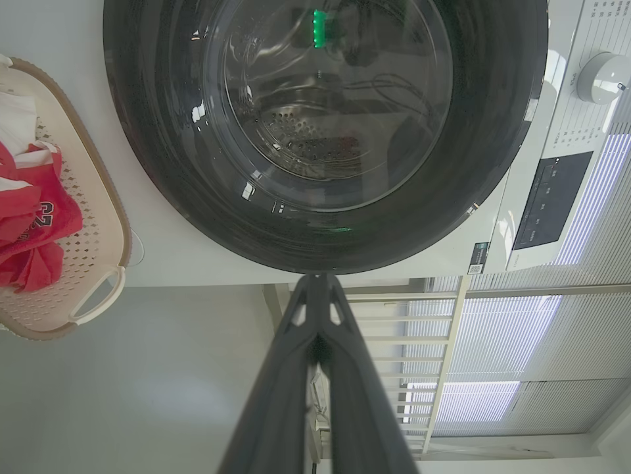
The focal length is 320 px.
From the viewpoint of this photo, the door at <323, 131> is 17 inches away.
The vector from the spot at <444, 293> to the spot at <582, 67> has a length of 55 inches.
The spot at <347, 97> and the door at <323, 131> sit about 2 inches from each other.
